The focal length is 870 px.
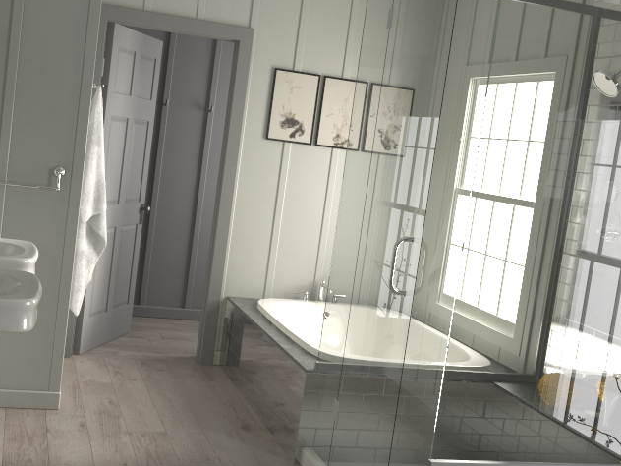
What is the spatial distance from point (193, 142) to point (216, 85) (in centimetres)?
48

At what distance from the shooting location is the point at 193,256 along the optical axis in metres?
6.91

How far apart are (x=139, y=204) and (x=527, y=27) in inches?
148

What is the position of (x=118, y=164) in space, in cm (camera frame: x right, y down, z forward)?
(-126, -45, 564)

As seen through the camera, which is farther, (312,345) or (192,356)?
(192,356)

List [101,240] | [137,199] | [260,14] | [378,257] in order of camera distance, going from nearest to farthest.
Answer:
[378,257], [101,240], [260,14], [137,199]

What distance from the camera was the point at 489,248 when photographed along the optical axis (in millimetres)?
2960

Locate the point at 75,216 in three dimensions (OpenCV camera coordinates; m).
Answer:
(-1.19, -0.08, 4.32)

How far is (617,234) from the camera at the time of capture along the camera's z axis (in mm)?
3113

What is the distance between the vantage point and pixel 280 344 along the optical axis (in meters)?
4.55

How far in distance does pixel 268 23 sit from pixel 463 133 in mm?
2838

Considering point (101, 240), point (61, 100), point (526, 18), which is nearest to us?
point (526, 18)

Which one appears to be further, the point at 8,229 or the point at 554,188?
the point at 8,229

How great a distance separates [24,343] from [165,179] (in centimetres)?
265

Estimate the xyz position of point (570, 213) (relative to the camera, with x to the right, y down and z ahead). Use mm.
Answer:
(892, -66, 3041)

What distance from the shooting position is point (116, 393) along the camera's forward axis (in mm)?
4813

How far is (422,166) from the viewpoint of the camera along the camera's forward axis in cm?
328

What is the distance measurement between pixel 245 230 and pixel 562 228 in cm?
293

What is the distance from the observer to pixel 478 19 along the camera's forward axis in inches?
117

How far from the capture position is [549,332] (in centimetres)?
308

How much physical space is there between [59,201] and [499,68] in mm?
2373

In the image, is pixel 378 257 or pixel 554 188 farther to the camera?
pixel 378 257

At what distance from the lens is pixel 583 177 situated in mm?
3036
